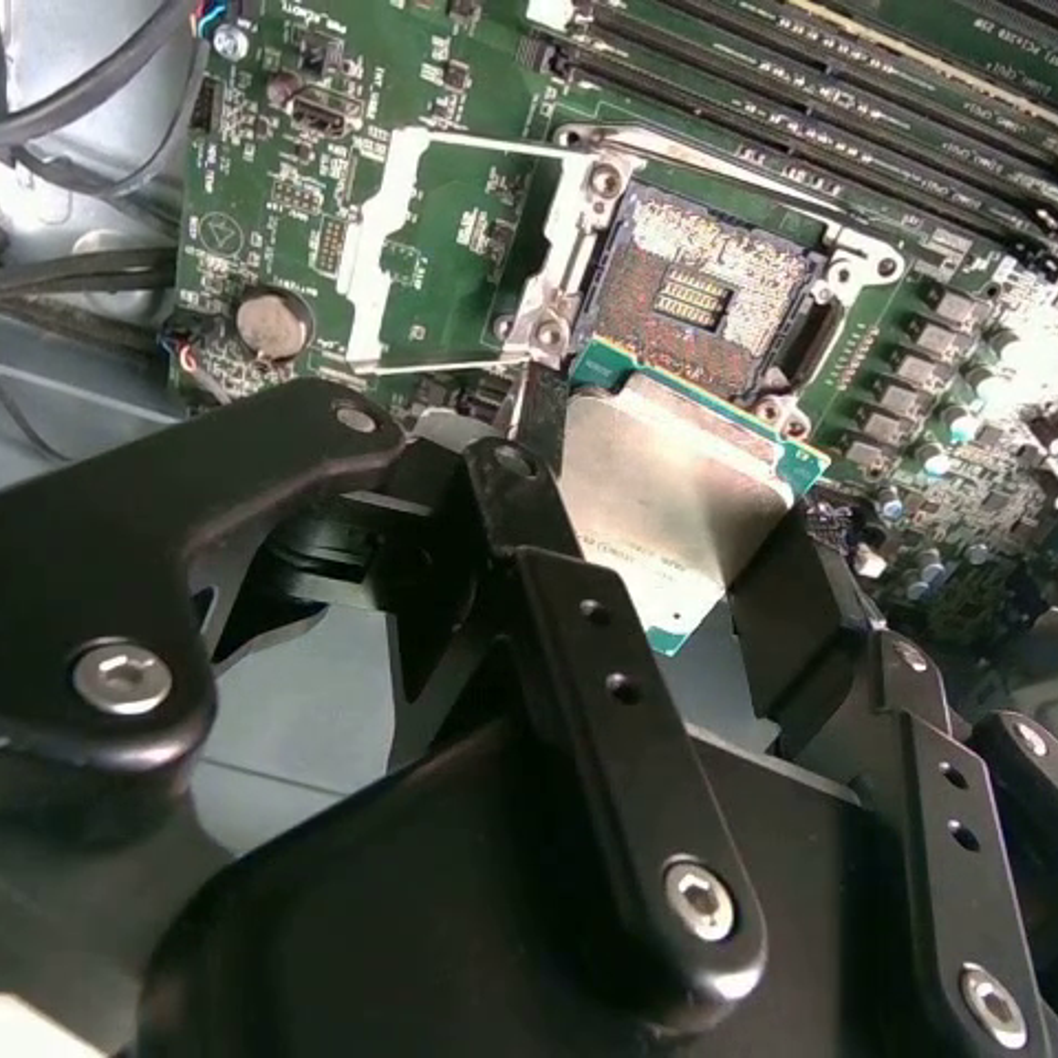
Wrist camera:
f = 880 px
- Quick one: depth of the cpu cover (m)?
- 0.246 meters
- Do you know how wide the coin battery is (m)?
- 0.021 meters
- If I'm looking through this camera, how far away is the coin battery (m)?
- 0.255 meters
